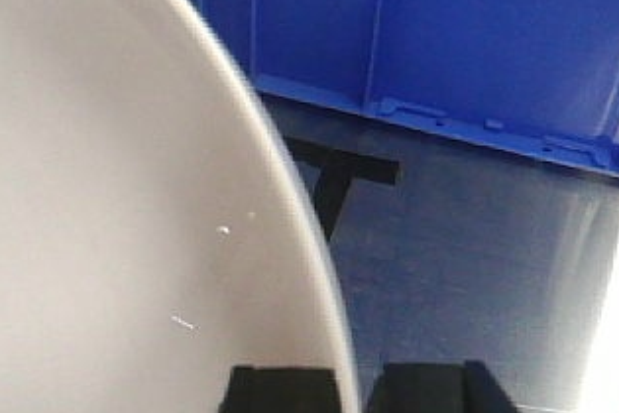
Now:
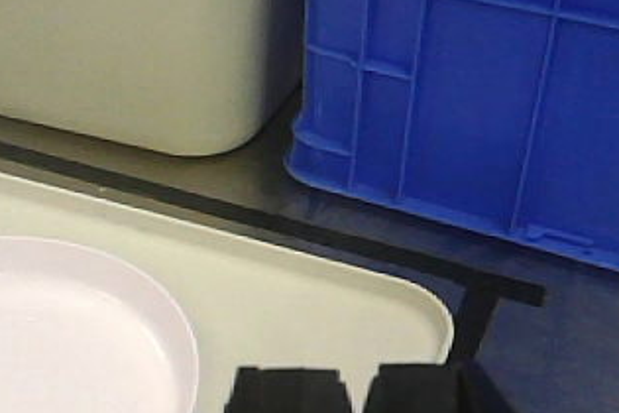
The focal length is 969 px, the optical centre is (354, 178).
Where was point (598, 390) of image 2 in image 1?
[444, 269]
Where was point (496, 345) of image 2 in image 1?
[349, 228]
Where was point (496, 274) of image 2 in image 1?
[351, 152]
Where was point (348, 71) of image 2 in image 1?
out of view
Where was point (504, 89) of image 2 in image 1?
out of view
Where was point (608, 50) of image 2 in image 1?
out of view
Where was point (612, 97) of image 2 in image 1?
out of view
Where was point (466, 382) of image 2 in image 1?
on the gripper
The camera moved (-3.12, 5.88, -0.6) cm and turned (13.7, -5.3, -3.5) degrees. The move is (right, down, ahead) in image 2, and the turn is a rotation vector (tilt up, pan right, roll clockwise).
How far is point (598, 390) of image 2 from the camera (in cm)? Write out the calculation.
In image 1: (444, 269)
Lens distortion: small
Corrected for the turn = (444, 269) rotated by (-13.7, 5.3, 3.5) degrees = (530, 525)
Parallax in y = 525 - 390 = 135 px
Pixels from centre = 525 - 178 = 347 px
Depth = (focal length * move down - pixels from centre * move ahead) / parallax = (969 * 5.88 - 347 * (-0.6)) / 135 = (5697.72 - (-208.2)) / 135 = 5905.92 / 135 = 43.7 cm
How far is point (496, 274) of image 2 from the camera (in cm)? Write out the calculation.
In image 1: (351, 152)
Lens distortion: small
Corrected for the turn = (351, 152) rotated by (-13.7, 5.3, 3.5) degrees = (437, 390)
Parallax in y = 390 - 274 = 116 px
Pixels from centre = 390 - 178 = 212 px
Depth = (focal length * move down - pixels from centre * move ahead) / parallax = (969 * 5.88 - 212 * (-0.6)) / 116 = (5697.72 - (-127.2)) / 116 = 5824.92 / 116 = 50.2 cm
